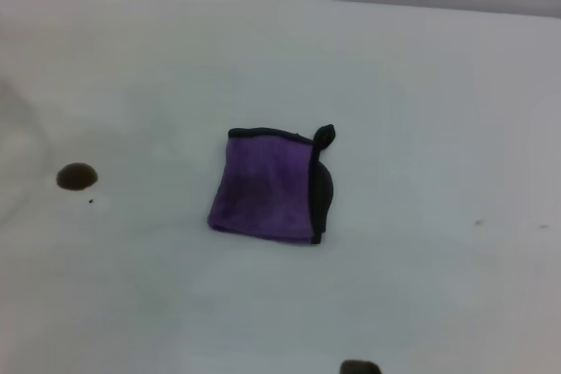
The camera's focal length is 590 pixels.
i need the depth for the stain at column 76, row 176 around 59.6 centimeters
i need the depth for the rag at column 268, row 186 around 58.0 centimeters
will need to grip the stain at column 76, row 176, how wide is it around 4.1 centimeters
